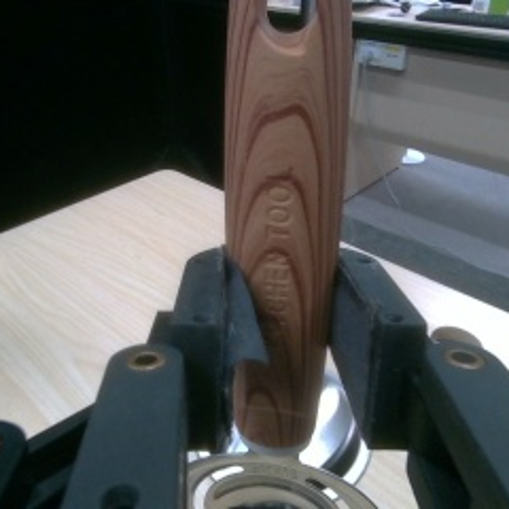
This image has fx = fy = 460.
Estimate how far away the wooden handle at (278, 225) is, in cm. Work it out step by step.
Physical size: about 2.3 cm
Edges: (225, 225), (340, 225)
Size in the image = 340 - 225 = 115 px
Distance from the camera = focal length * physical size / size in the image = 460 * 2.3 / 115 = 9.2 cm
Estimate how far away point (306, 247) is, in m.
0.092
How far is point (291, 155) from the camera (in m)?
0.087
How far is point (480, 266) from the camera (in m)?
1.526
